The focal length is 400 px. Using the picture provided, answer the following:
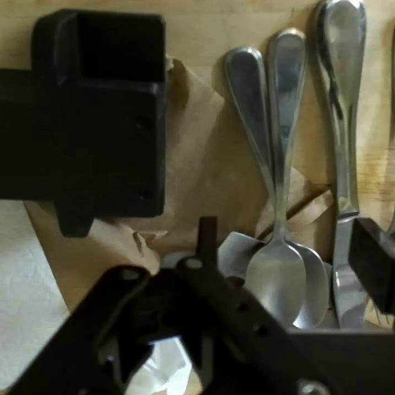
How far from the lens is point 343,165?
0.22 metres

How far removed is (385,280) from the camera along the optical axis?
132mm

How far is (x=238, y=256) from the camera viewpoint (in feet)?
0.76

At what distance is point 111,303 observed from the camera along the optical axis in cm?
10.4

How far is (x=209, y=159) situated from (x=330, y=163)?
68mm

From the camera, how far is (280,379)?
0.07 metres

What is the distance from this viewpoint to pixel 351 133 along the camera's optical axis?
0.689 ft

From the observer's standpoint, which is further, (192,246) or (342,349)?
(192,246)

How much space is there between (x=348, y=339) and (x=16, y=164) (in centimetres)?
13.9

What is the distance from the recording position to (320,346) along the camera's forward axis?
0.294ft

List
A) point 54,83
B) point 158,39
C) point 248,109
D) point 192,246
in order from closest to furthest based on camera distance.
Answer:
point 54,83, point 158,39, point 248,109, point 192,246

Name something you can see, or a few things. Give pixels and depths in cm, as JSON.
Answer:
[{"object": "spoon", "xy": [277, 258], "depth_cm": 23.2}]

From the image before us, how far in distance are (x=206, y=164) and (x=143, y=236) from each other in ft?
0.19

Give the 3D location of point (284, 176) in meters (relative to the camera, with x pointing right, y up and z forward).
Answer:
(0.047, 0.012, 0.214)

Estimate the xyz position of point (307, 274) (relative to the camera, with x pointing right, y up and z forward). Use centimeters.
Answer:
(6.5, -4.6, 23.8)

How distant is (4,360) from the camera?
27.6 cm

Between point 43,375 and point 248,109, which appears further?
point 248,109

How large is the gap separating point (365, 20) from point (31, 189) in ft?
0.55
